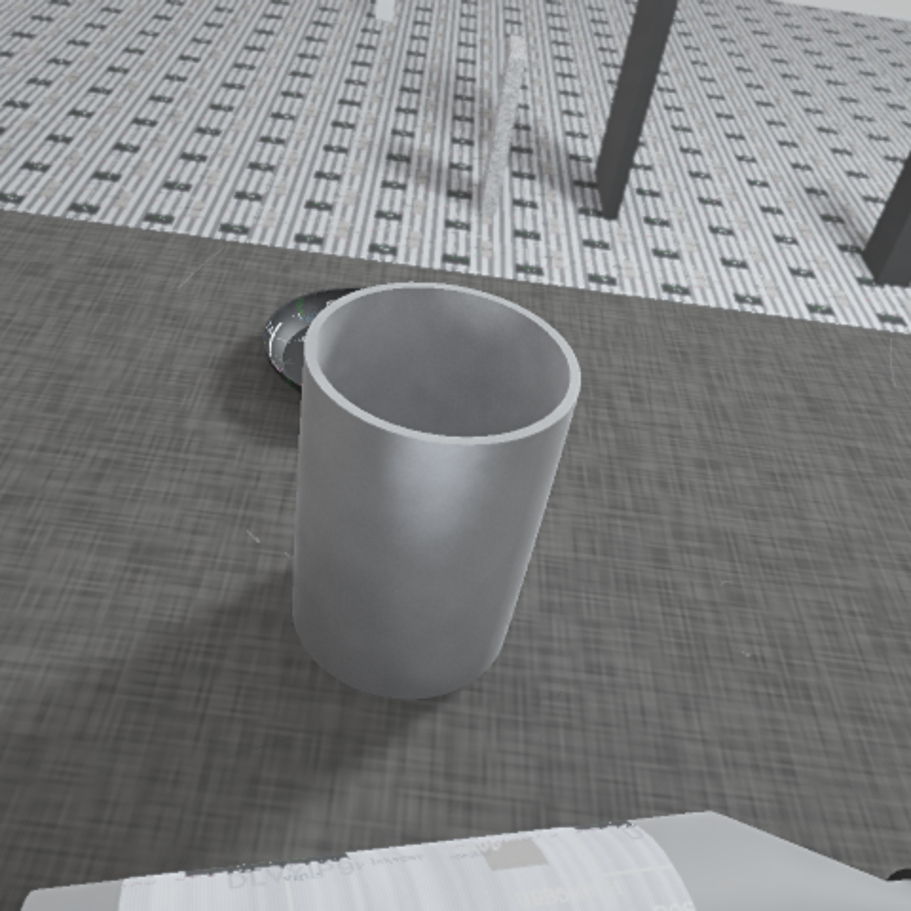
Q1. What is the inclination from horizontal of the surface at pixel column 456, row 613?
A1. approximately 89 deg

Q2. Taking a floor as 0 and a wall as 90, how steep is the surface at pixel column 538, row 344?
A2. approximately 90 deg

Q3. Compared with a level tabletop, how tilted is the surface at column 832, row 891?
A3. approximately 27 deg

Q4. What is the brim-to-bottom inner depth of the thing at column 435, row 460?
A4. approximately 8.7 centimetres

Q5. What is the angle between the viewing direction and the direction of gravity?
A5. approximately 50 deg

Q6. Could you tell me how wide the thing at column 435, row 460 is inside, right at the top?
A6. approximately 5.9 centimetres

